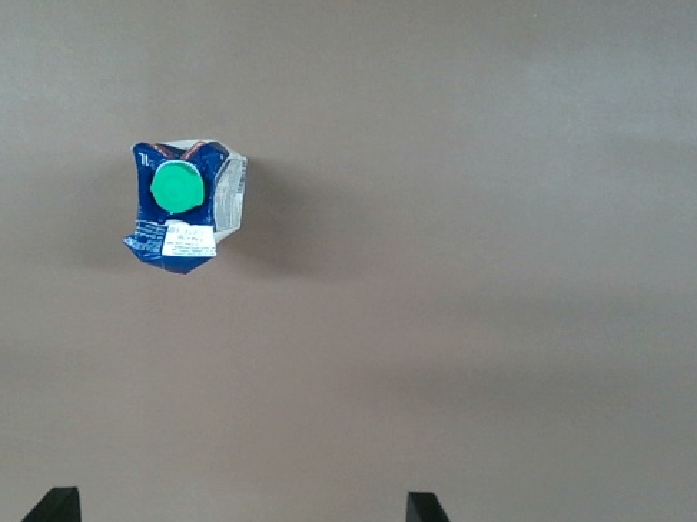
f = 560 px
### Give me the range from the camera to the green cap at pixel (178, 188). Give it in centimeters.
35.5 cm

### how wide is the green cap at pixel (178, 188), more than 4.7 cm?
No

